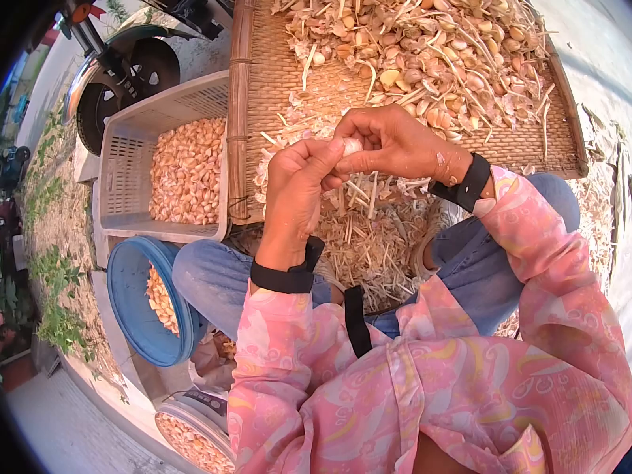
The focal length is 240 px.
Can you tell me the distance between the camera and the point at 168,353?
53.8cm

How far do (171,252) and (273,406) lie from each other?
0.38 metres

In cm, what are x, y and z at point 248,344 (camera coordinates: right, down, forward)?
(-8.0, 12.1, 25.0)

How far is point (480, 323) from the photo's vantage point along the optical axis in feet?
0.91

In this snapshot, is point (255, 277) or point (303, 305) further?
point (303, 305)

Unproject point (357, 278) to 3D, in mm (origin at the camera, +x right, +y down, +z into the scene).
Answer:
(115, 114, 659)

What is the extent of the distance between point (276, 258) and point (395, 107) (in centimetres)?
18.3

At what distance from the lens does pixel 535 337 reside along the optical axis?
180 millimetres

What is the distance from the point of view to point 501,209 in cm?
19.2

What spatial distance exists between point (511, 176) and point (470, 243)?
0.15 metres

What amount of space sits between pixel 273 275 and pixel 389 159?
0.523 ft

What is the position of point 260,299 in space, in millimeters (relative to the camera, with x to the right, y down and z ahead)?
(-58, 63, 239)

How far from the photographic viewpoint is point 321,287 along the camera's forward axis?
549mm

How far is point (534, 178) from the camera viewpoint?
229mm

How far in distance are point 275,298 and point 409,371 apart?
154mm

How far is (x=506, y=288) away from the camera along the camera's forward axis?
0.838 ft

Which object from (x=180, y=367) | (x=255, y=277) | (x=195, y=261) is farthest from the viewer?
(x=180, y=367)

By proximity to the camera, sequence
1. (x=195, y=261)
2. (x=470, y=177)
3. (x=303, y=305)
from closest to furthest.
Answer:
(x=470, y=177) → (x=303, y=305) → (x=195, y=261)

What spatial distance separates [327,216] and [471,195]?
49.3cm

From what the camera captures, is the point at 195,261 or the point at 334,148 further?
the point at 195,261

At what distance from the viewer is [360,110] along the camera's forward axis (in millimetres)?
206

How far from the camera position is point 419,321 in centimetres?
29.4
